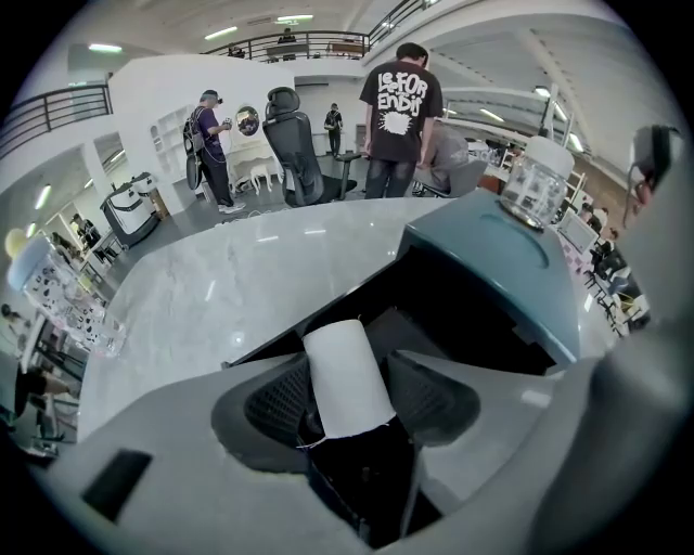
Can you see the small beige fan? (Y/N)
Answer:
N
What depth does the camera see the point at x=330, y=298 at? (in inches) Leave out the unit.
Answer:
8.1
Locate a small white cylinder with one point.
Answer:
x=344, y=375
Any pale marble desk in view? (Y/N)
Answer:
Y
